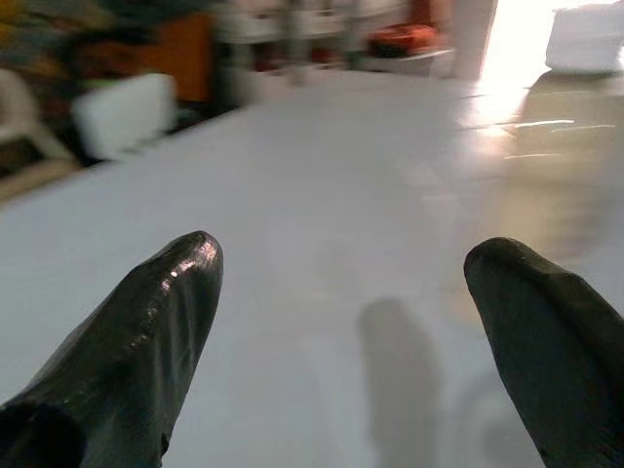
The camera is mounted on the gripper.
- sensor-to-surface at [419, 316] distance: 0.188 m
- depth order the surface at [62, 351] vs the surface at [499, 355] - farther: the surface at [499, 355]
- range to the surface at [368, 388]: 0.158 m
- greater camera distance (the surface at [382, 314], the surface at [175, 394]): the surface at [382, 314]
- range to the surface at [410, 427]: 0.144 m
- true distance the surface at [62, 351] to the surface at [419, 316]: 0.157 m
